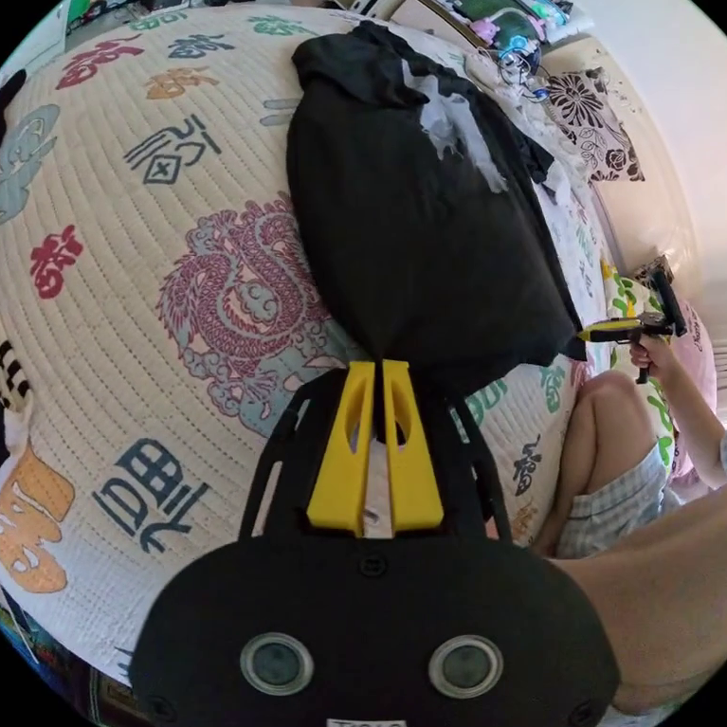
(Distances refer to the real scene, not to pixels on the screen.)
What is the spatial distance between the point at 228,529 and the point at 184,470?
0.151 feet

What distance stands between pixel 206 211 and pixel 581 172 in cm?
121.5

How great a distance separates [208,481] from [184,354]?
0.075m

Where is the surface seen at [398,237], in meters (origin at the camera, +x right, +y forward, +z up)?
(0.027, 0.195, 0.099)

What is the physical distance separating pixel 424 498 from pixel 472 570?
2.4 cm

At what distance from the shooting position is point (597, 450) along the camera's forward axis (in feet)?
1.073

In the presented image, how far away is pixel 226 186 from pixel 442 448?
190 mm

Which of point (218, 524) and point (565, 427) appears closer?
point (218, 524)

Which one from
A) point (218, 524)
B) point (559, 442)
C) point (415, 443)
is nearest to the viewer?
point (415, 443)

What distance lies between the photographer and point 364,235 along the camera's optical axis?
18.1 centimetres

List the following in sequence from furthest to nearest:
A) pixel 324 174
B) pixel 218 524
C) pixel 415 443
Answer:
pixel 324 174 → pixel 218 524 → pixel 415 443

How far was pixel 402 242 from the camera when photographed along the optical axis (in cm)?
19.6

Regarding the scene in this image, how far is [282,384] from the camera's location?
15.5 centimetres

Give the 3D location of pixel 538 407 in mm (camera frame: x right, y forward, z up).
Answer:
(233, 305, -60)

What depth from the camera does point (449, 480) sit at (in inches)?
2.70

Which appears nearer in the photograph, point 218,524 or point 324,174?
point 218,524

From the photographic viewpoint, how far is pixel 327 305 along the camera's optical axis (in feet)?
0.559

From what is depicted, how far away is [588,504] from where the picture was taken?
29.9 centimetres

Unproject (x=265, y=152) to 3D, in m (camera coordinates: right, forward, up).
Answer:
(-0.074, 0.149, 0.152)

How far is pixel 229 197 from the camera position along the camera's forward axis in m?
0.138

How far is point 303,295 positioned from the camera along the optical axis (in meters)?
0.163

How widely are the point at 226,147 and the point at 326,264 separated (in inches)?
4.64
